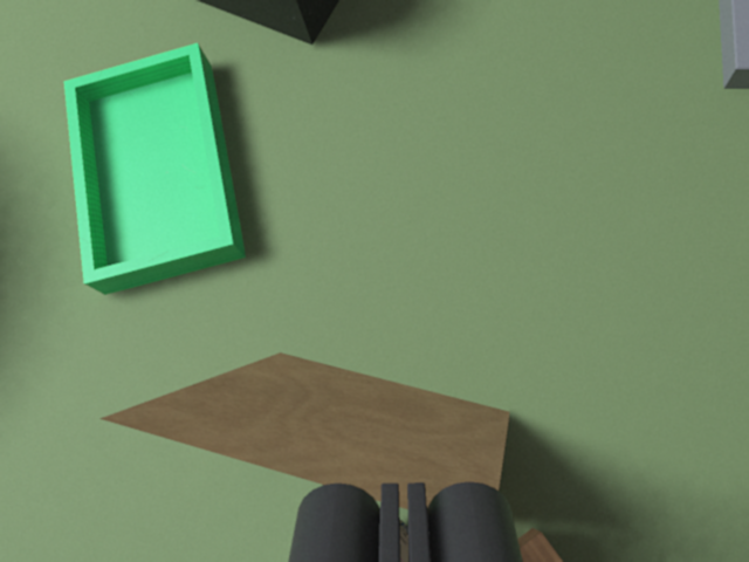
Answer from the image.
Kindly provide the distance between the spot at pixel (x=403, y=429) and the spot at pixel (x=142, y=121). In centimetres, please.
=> 15
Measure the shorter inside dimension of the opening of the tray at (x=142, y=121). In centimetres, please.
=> 4
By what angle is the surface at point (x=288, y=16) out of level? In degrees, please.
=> 90
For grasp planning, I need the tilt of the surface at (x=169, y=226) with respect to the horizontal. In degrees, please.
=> 0
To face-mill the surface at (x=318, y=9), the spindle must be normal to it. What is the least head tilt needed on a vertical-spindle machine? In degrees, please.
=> 90
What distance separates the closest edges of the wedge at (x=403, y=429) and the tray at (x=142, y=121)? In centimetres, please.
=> 3
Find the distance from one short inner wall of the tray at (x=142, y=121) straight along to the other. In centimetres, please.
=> 7
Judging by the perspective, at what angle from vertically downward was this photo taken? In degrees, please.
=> 19
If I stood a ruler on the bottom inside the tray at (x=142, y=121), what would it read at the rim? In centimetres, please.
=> 1
